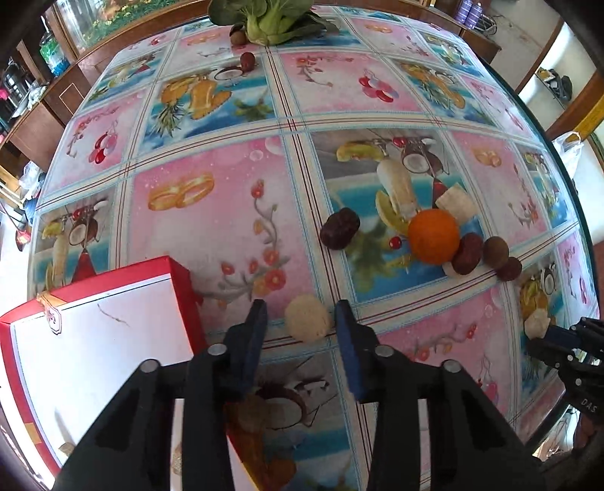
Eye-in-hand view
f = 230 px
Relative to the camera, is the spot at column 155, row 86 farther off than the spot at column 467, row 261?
Yes.
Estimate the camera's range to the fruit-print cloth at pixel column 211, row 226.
139mm.
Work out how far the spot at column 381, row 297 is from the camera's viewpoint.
130mm.
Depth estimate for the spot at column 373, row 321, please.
126mm.
